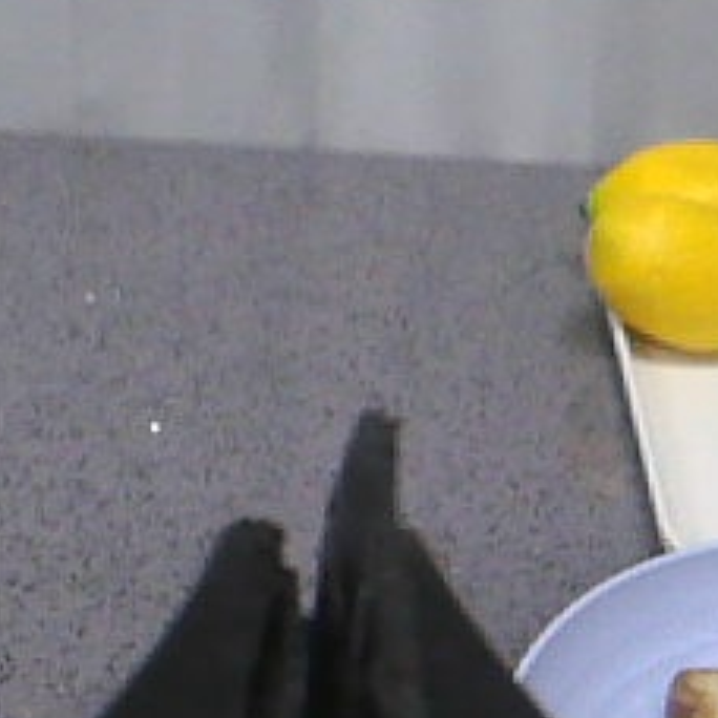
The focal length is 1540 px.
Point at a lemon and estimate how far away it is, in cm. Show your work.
Position in the image: (681, 275)
Opposite edges: (644, 335), (708, 208)
Apparent span = √((708 − 644)² + (335 − 208)²) = 142 px
True span ≈ 5.3 cm
Depth = focal length × true span / apparent span = 1540 × 5.3 / 142 = 57.5 cm
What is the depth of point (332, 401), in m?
0.56
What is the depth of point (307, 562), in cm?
47.8
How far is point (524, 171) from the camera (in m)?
0.78
